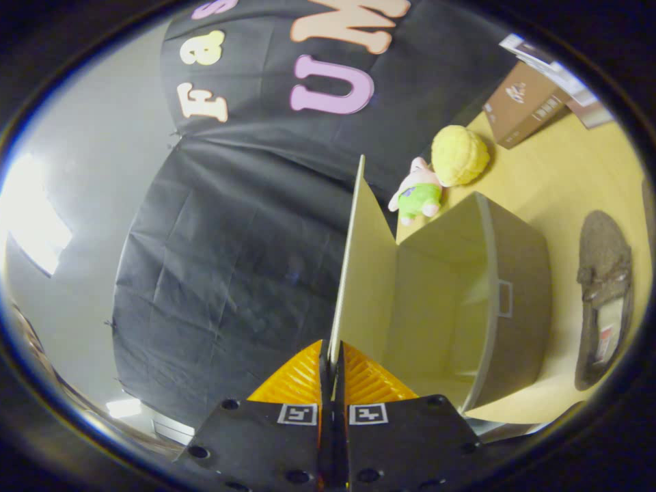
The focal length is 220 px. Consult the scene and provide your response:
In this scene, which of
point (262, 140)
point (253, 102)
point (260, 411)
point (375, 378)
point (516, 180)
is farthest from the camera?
point (262, 140)

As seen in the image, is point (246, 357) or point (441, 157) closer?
point (441, 157)

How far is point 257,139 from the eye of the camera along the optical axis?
99.7 cm

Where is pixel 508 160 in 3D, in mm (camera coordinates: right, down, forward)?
(379, -216, 325)

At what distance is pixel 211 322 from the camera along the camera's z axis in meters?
0.870

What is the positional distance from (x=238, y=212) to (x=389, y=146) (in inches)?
30.50

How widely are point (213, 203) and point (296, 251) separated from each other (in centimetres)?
51.6

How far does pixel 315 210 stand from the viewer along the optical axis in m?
1.077

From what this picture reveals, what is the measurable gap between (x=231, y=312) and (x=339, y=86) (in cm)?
114.7

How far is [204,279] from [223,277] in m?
0.099

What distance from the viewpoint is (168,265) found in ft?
2.957

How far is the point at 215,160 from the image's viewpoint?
3.456 feet

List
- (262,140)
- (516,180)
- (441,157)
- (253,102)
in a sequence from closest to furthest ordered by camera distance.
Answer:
(516,180) → (441,157) → (253,102) → (262,140)

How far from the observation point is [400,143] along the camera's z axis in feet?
2.585

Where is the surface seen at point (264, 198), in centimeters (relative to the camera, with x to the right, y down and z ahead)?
(-31.2, -27.0, 105.6)

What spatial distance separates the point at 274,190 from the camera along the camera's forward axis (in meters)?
1.071

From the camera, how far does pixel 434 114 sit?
59.8 centimetres

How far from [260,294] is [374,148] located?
885 mm

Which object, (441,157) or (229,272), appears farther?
(229,272)

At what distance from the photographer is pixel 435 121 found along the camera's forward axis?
0.624 metres

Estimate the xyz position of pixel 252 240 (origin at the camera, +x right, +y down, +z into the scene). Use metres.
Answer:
(-0.353, -0.030, 1.008)

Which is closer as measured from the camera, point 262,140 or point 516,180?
point 516,180

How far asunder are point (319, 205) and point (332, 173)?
19.1cm
